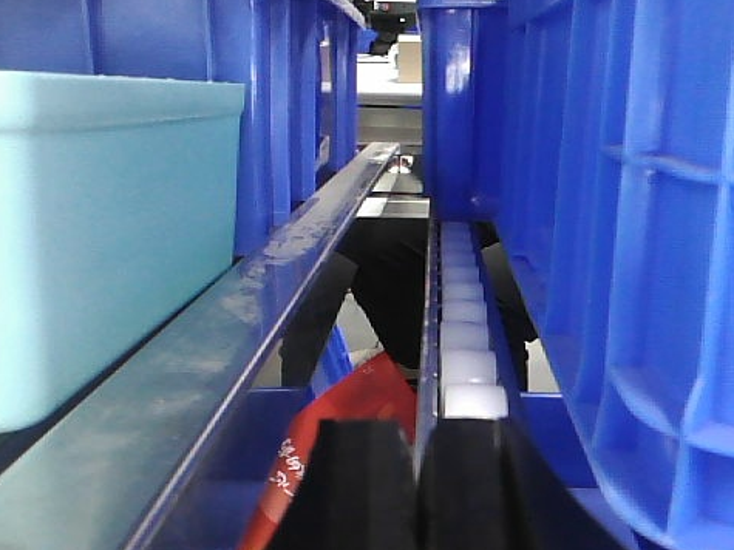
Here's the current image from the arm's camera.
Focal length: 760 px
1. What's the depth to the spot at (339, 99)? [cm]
70.0 cm
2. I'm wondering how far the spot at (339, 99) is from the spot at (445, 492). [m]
0.640 m
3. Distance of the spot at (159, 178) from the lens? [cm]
32.2 cm
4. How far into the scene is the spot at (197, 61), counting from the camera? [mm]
417 mm
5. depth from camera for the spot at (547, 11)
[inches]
13.3 in
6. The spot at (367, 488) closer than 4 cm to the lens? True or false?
false
